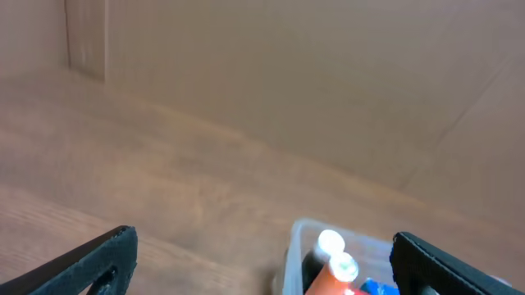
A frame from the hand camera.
Question: In the gripper's own frame, where vertically is the tubes at column 339, row 266 compared with the gripper's line of pointing?
(A) down: 5 in
(B) up: 5 in
Answer: (A) down: 5 in

Question: For alignment with the tubes at column 339, row 266, would you move the gripper left or right?
(A) left
(B) right
Answer: (B) right

Question: The tubes at column 339, row 266: still ahead of the fingertips after they advance 2 in in the direction they face?
(A) No
(B) Yes
Answer: (B) Yes

